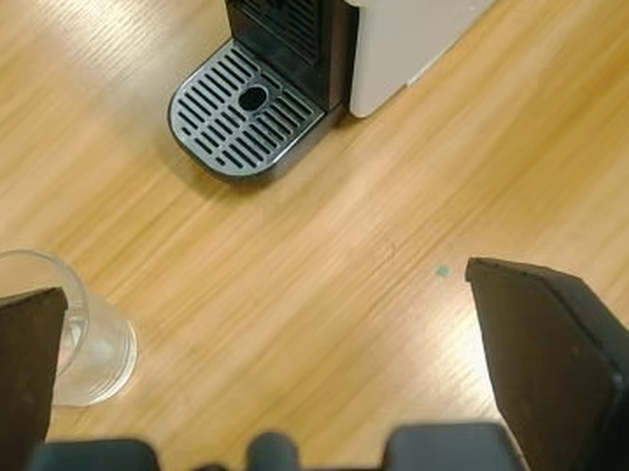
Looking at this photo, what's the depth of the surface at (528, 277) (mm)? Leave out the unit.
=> 101
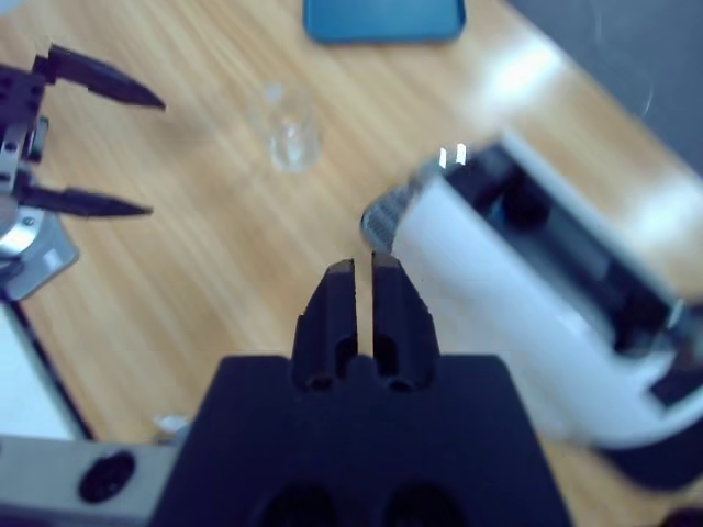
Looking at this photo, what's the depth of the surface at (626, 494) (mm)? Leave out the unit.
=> 349
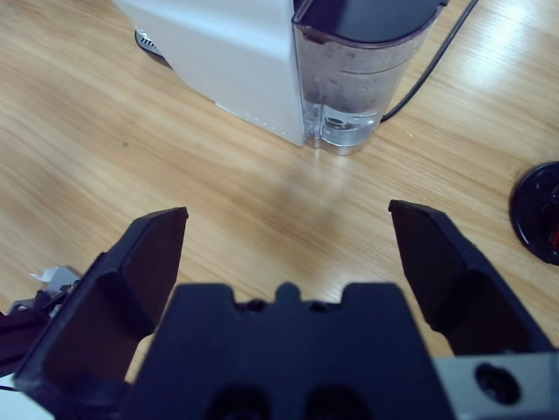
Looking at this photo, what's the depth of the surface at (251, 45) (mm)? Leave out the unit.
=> 175
